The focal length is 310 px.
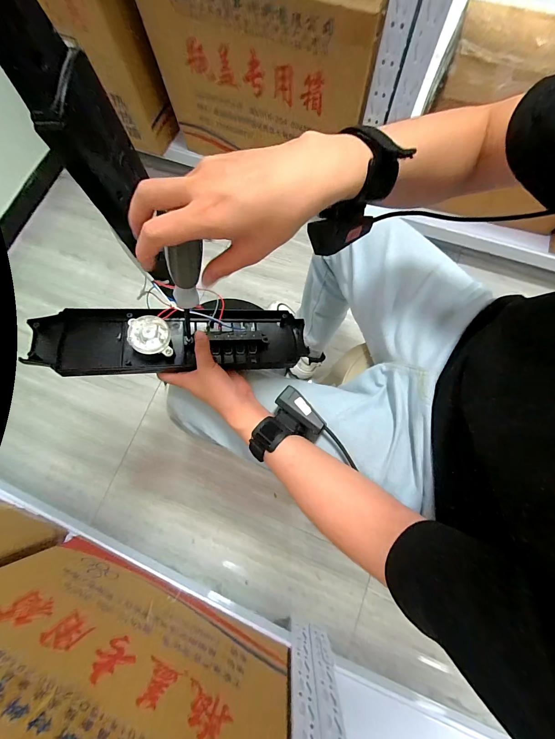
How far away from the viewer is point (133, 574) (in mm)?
729

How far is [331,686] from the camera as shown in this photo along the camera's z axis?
64.7 cm

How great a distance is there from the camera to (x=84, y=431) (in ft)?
3.510

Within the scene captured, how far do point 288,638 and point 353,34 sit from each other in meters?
1.373

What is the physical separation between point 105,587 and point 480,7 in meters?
1.648

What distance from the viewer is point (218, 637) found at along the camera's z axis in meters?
0.651

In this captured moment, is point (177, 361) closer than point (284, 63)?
Yes

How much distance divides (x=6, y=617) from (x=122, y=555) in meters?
0.327

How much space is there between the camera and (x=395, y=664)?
0.829 meters

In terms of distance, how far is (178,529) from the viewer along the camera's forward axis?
3.137 feet

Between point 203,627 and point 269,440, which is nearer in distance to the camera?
point 269,440

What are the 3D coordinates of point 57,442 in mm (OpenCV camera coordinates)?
(-730, 243, 1036)

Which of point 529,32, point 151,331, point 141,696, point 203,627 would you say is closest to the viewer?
point 151,331

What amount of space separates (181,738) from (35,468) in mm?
865

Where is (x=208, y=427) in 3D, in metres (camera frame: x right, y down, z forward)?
(-0.102, 0.086, 0.457)

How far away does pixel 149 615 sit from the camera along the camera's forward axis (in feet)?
2.036

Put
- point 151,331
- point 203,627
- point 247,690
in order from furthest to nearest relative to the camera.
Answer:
point 203,627 → point 247,690 → point 151,331

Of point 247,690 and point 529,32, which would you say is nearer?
point 247,690

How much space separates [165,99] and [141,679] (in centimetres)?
157.8

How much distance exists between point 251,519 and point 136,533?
0.360 metres

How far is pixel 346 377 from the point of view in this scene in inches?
23.12

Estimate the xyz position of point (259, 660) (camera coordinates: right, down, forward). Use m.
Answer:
(-0.038, 0.600, 0.642)

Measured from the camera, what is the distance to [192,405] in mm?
459
